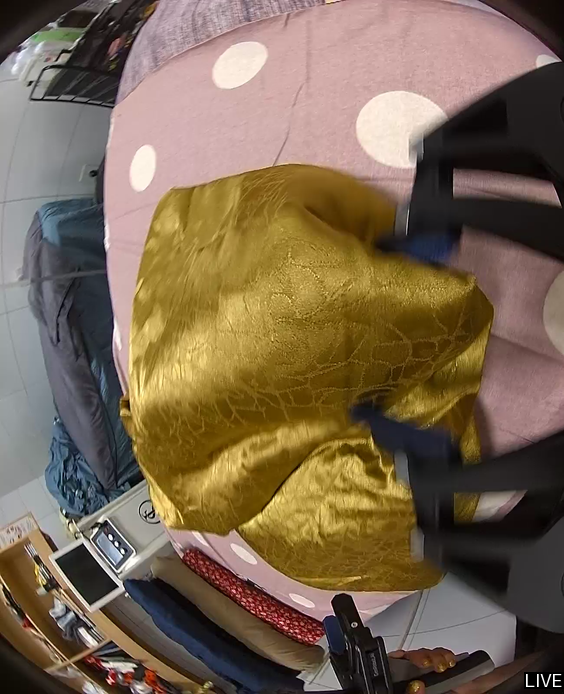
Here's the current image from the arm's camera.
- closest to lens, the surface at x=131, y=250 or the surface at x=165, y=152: surface at x=165, y=152
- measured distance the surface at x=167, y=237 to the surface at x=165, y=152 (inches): 5.8
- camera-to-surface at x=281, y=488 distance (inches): 9.2
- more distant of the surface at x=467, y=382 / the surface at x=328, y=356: surface at x=467, y=382
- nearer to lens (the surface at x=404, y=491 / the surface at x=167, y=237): surface at x=404, y=491
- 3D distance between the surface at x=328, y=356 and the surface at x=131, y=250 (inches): 14.4
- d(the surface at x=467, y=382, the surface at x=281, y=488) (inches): 7.6
